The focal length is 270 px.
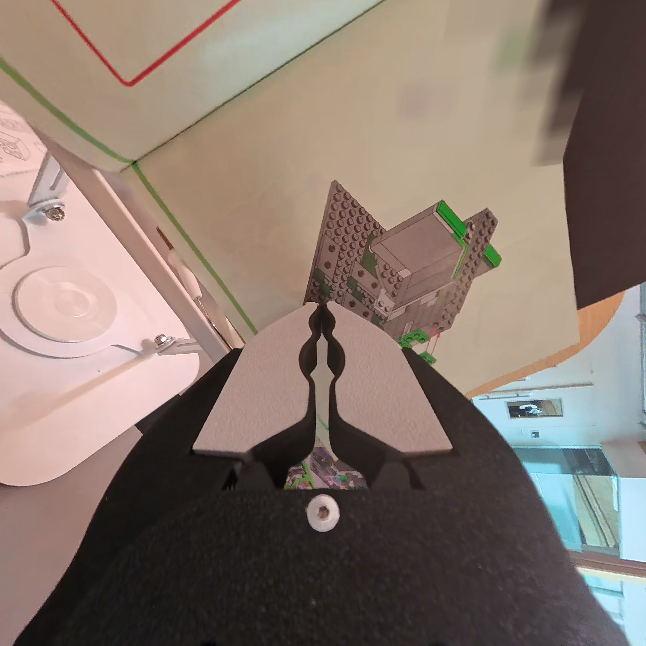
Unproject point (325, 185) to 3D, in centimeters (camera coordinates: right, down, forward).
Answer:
(0.1, -6.0, 11.7)

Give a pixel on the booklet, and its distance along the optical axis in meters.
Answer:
(279,175), 0.114 meters

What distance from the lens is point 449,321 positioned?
153 millimetres

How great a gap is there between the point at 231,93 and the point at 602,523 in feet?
22.052

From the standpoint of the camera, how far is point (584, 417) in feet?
14.591

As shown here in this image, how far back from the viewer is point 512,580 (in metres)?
0.042

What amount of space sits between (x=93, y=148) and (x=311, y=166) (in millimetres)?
79

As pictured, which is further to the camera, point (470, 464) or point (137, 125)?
point (137, 125)

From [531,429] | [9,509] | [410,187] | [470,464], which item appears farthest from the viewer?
[531,429]

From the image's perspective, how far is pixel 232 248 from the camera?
12.4cm

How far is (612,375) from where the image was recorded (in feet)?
13.264

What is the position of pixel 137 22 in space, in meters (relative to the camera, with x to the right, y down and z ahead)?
(-0.053, -0.086, 0.078)

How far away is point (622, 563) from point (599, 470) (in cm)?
126.6

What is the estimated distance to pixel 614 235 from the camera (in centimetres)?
14.4

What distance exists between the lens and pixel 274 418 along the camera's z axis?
0.234 feet

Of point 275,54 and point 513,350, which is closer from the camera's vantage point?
point 275,54

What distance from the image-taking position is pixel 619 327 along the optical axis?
376.6 centimetres

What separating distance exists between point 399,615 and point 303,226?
0.122m
